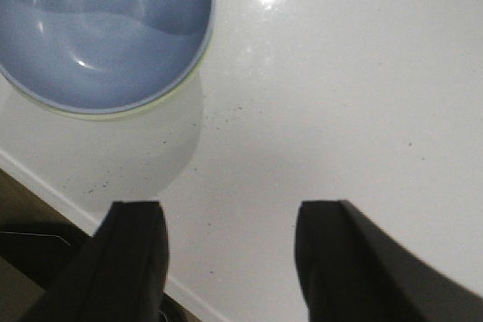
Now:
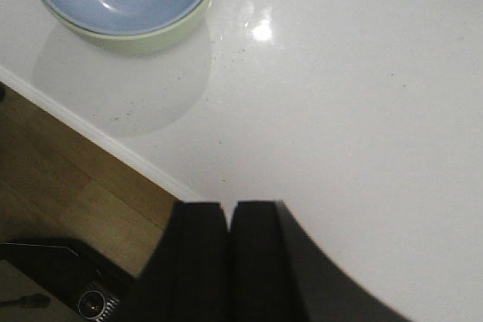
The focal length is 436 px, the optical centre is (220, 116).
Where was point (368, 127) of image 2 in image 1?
[378, 208]
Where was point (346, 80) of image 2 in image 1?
[356, 149]
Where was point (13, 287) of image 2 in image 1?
[2, 285]
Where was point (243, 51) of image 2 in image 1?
[239, 109]
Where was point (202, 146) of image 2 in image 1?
[188, 227]
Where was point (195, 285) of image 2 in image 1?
on the gripper
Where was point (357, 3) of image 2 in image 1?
[373, 53]
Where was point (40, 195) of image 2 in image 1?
hidden
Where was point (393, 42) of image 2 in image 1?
[412, 102]
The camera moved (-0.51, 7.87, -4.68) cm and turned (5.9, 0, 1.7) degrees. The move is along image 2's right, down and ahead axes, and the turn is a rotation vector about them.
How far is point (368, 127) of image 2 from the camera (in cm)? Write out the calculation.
Same point in image 1: (378, 208)
Lens distortion: small
Without the rotation = (378, 208) rotated by (-5.9, 0, -1.7) degrees = (386, 251)
Shift in y = 251 − 127 = 124 px
Pixels from centre = 251 − 116 = 135 px
Depth = (focal length × move down − pixels from centre × move ahead) / shift = (436 × 7.87 − 135 × (-4.68)) / 124 = (3431.32 − (-631.8)) / 124 = 4063.12 / 124 = 32.8 cm
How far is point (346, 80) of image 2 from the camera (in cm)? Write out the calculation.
Same point in image 1: (356, 149)
Lens distortion: small
Without the rotation = (356, 149) rotated by (-5.9, 0, -1.7) degrees = (359, 191)
Shift in y = 191 − 80 = 111 px
Pixels from centre = 191 − 116 = 75 px
Depth = (focal length × move down − pixels from centre × move ahead) / shift = (436 × 7.87 − 75 × (-4.68)) / 111 = (3431.32 − (-351)) / 111 = 3782.32 / 111 = 34.1 cm
